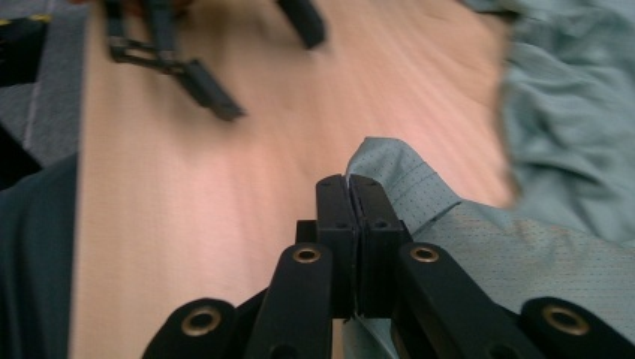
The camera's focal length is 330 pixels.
Operator: depth of the spot at pixel (547, 57)
Answer in millimeters. Leave out the unit.
Robot: 220
Operator: I want to know how far the spot at pixel (319, 271) is from the camera. Answer in millimeters. Leave out the unit.
Robot: 66
Operator: Which sits further from the lens, the spot at pixel (403, 319) or the spot at pixel (207, 154)?
Robot: spot at pixel (207, 154)
Operator: The spot at pixel (532, 83) — depth? Answer in millimeters. Leave out the unit.
Robot: 214
Operator: What's the depth of the spot at pixel (628, 181) in this frame? Answer in millimeters. Leave out the unit.
Robot: 179
Operator: The spot at pixel (319, 271) to the spot at pixel (168, 223), how far? Answer in millimeters. Leave out the unit.
Robot: 133
Operator: How far away from the viewer does the spot at pixel (168, 223) sit? Answer in millimeters. Leave out the unit.
Robot: 173
